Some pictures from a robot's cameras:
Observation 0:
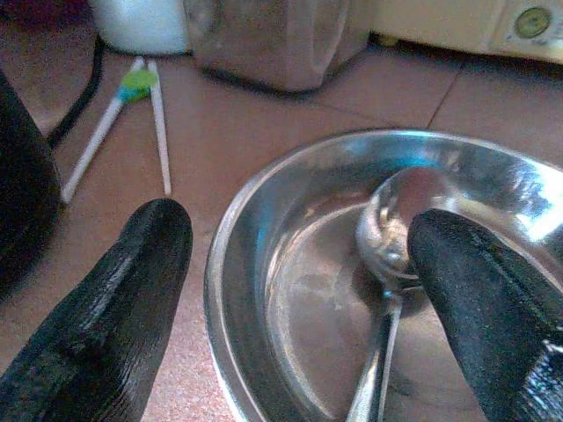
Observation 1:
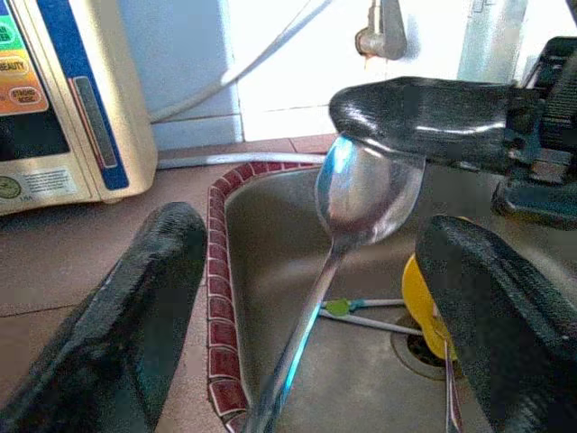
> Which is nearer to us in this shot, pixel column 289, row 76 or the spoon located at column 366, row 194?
spoon located at column 366, row 194
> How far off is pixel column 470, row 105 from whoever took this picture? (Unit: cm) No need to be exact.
12
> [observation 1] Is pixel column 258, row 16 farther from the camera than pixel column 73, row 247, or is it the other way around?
pixel column 258, row 16
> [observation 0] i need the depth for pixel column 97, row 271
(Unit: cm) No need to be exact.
7
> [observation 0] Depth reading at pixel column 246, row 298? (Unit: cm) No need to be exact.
13
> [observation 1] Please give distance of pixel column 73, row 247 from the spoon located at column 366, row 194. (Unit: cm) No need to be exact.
24
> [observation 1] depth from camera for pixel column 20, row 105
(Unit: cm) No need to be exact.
25
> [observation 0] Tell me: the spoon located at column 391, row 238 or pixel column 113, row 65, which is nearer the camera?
spoon located at column 391, row 238
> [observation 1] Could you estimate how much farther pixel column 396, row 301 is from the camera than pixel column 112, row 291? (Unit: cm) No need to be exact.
35
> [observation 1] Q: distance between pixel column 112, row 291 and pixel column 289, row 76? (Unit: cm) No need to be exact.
42
